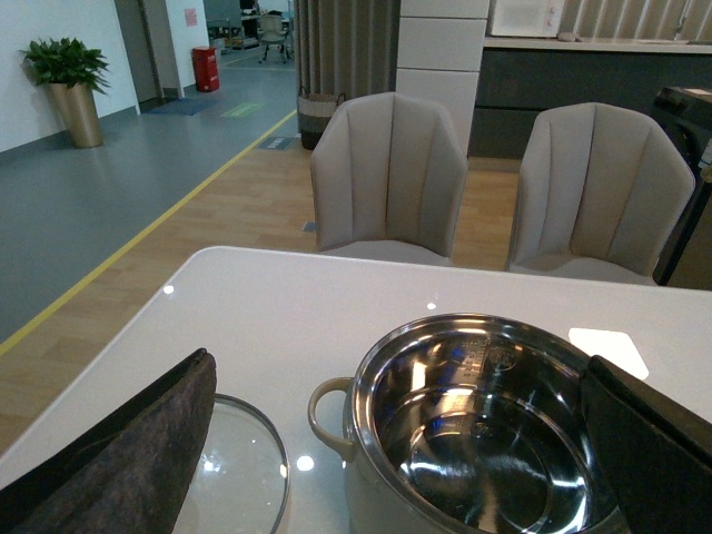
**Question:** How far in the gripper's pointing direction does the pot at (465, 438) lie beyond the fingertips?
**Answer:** 0.225 m

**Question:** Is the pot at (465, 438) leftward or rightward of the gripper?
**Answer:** right

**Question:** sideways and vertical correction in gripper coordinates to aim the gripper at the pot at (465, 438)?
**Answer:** 0.103 m right, 0.297 m down

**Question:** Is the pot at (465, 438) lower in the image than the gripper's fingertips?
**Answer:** yes

